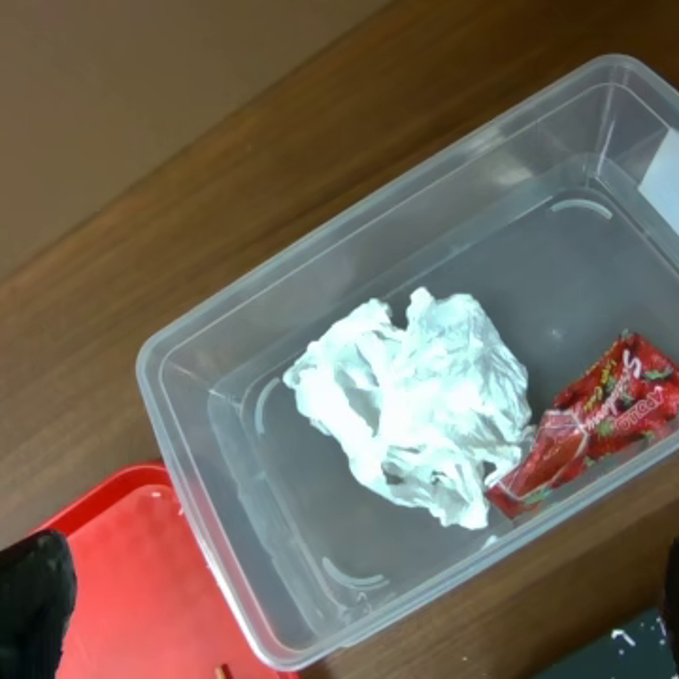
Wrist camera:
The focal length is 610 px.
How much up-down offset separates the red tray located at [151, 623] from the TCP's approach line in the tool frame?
I'd say 25.5 cm down.
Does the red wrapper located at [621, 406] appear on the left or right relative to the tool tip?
Should be right.
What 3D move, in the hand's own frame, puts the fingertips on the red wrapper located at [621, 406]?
Go 14.7 cm to the right, 11.3 cm down and 23.6 cm forward.
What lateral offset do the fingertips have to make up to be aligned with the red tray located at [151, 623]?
About 13.8 cm to the left.
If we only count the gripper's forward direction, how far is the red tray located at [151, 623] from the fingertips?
That'd be 20.4 cm.
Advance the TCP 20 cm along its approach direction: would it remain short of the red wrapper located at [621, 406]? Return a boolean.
True
